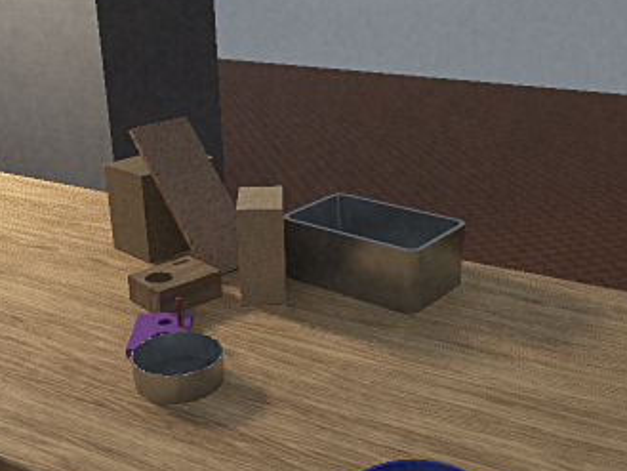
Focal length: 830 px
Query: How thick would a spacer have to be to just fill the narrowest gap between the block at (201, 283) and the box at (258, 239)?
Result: 0.02 m
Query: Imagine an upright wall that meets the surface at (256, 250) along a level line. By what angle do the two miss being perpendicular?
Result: 90 degrees
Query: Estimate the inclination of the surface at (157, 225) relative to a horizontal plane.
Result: 90 degrees
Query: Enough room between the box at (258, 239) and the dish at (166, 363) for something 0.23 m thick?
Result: no
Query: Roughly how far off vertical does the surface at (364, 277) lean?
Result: 0 degrees
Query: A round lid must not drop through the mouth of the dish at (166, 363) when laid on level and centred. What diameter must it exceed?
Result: 0.08 m
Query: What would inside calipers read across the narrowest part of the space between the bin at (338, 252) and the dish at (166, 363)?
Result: 0.19 m
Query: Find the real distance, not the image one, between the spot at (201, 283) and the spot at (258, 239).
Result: 0.08 m
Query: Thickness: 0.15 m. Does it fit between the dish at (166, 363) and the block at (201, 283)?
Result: no
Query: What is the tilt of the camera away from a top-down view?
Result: 69 degrees
